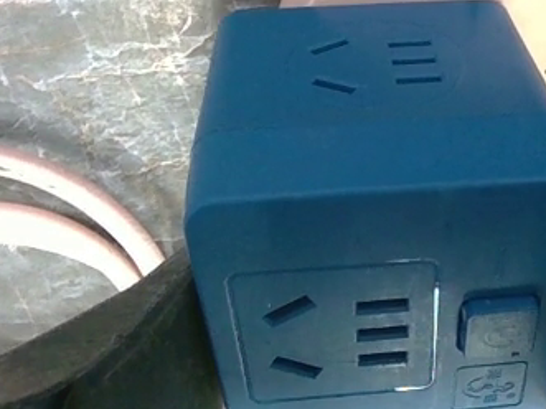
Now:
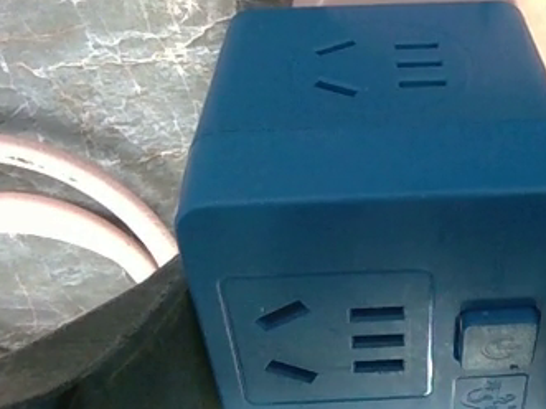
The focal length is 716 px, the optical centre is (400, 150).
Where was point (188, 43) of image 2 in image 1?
[188, 53]
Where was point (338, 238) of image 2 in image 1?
[351, 240]
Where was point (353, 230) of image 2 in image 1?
[366, 231]
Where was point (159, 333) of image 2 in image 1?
on the gripper
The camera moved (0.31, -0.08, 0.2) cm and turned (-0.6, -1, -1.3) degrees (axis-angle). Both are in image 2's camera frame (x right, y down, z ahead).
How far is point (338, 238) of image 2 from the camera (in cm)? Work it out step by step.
In image 1: (351, 240)
Lens distortion: small
Corrected for the turn = (351, 240) rotated by (0.6, 1, 1.3) degrees = (362, 231)
Shift in x = 362 - 338 = 24 px
Pixels from centre = 362 - 400 = -38 px
Depth = (focal length · move right - pixels from centre · move ahead) / shift = (716 · 0.31 - (-38) · 0.2) / 24 = (221.96 - (-7.6)) / 24 = 229.56 / 24 = 9.6 cm
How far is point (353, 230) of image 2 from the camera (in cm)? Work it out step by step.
In image 1: (366, 231)
Lens distortion: small
Corrected for the turn = (366, 231) rotated by (0.6, 1, 1.3) degrees = (377, 223)
Shift in x = 377 - 353 = 24 px
Pixels from centre = 377 - 400 = -23 px
Depth = (focal length · move right - pixels from centre · move ahead) / shift = (716 · 0.31 - (-23) · 0.2) / 24 = (221.96 - (-4.6)) / 24 = 226.56 / 24 = 9.4 cm
